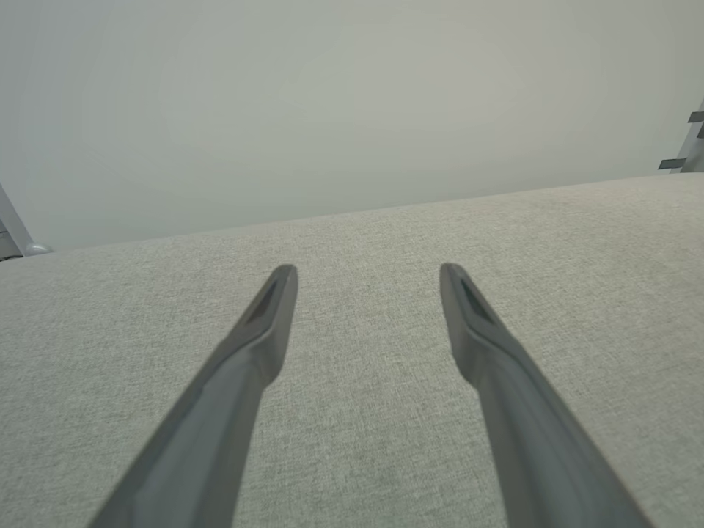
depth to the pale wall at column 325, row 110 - 51.8 centimeters
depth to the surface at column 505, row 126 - 58.0 centimeters
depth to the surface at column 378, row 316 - 23.5 centimeters
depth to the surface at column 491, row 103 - 55.3 centimeters
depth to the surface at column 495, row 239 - 31.2 centimeters
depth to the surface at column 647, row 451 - 16.1 centimeters
